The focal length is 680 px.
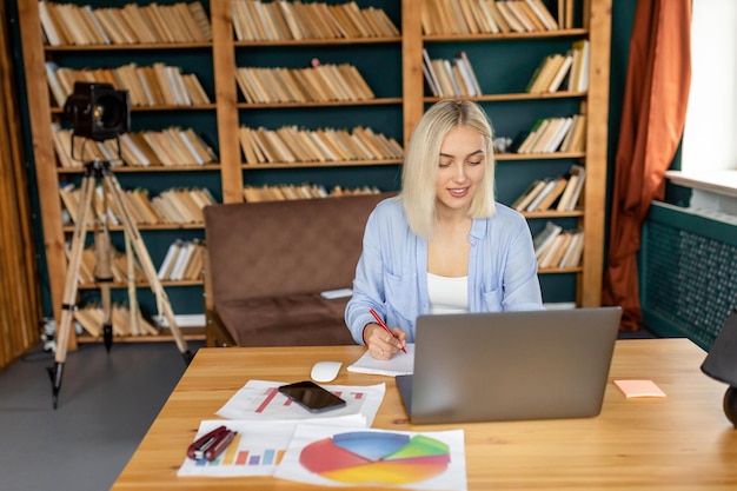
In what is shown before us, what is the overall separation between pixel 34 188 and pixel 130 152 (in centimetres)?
81

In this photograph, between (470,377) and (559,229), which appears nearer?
(470,377)

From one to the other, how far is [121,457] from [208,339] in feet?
2.58

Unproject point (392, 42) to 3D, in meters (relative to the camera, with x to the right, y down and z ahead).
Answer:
(0.14, -1.21, 4.06)

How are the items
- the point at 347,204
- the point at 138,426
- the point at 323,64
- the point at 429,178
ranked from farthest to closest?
1. the point at 323,64
2. the point at 347,204
3. the point at 138,426
4. the point at 429,178

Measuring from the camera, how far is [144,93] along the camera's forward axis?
3.91 m

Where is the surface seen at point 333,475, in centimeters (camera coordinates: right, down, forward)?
(-5, 36, 107)

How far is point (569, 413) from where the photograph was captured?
4.12 ft

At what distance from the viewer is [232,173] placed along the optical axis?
3938 millimetres

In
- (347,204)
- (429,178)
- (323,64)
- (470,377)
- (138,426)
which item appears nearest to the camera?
(470,377)

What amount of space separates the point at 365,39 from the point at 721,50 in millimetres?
1994

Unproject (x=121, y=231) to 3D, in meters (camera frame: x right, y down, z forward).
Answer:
(-1.56, -0.09, 4.30)

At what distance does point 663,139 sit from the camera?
3.80 meters

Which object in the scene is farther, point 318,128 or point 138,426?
point 318,128

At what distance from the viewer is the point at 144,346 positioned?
4027 millimetres

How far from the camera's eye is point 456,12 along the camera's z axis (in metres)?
3.86

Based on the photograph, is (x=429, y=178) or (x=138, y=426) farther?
(x=138, y=426)

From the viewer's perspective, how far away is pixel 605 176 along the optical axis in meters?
4.12

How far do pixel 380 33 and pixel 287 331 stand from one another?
191 cm

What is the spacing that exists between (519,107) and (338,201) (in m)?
1.49

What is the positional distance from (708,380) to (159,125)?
3562 millimetres

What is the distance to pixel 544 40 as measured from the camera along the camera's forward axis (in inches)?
165

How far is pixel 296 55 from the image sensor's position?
416cm
